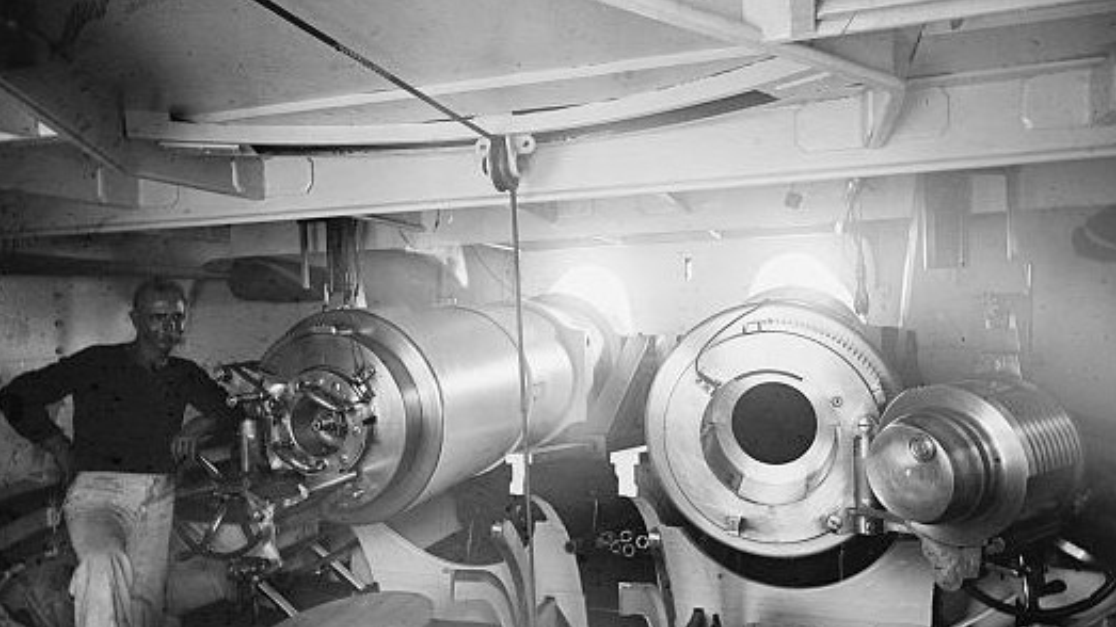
**Question:** Of the overhead steel beam near (703,152) and the man's dark shirt near (114,406), which sits deeper in the scene?
**Answer:** The man's dark shirt.

**Question:** What's the circular breech opening near (773,423)'s width (m)?
**Answer:** About 0.38 m.

**Question:** Estimate how far from the lens the circular breech opening near (773,423) is. Measure in m.
**Answer:** About 3.69 m.

**Question:** what depth is the man standing near (120,476) at
Measure in m.
**Answer:** About 3.64 m.

